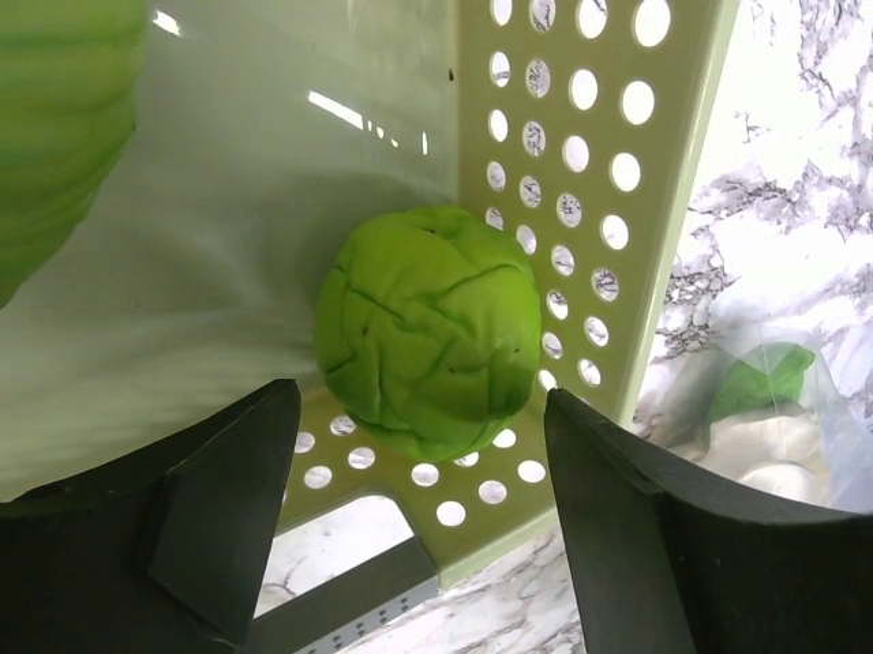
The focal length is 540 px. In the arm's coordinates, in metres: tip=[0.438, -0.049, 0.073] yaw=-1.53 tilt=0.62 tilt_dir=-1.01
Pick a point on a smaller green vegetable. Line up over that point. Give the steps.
Smaller green vegetable: at (750, 388)
Spot straight below the gripper: (417, 400)
Error right in the picture ~ 0.236 m
Error up in the picture ~ -0.108 m (measured in the arm's xy plane; from this camera angle, the point appears above the landing spot)
Picture right, in the arm's axes = (cos(yaw), sin(yaw)) = (cos(-1.53), sin(-1.53)) = (0.041, -0.999)
Picture up, in the arm's axes = (-sin(yaw), cos(yaw)) = (0.999, 0.041)
Move = error right * picture right + error up * picture up = 0.236 * (0.041, -0.999) + (-0.108) * (0.999, 0.041) = (-0.098, -0.240) m
Target = tip + move = (0.438, -0.049) + (-0.098, -0.240) = (0.340, -0.289) m
Length of the move = sqrt((-0.098)**2 + (-0.240)**2) = 0.259 m
Lined up before moving (within 0.02 m)? 0.259 >= 0.02, so no
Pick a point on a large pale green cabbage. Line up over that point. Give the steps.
Large pale green cabbage: at (71, 53)
Spot straight below the gripper: (417, 400)
Error right in the picture ~ -0.054 m
Error up in the picture ~ 0.091 m
Picture right, in the arm's axes = (cos(yaw), sin(yaw)) = (cos(-1.53), sin(-1.53)) = (0.041, -0.999)
Picture up, in the arm's axes = (-sin(yaw), cos(yaw)) = (0.999, 0.041)
Move = error right * picture right + error up * picture up = -0.054 * (0.041, -0.999) + 0.091 * (0.999, 0.041) = (0.089, 0.058) m
Target = tip + move = (0.438, -0.049) + (0.089, 0.058) = (0.527, 0.009) m
Length of the move = sqrt(0.089**2 + 0.058**2) = 0.106 m
Lined up before moving (within 0.02 m)? 0.106 >= 0.02, so no
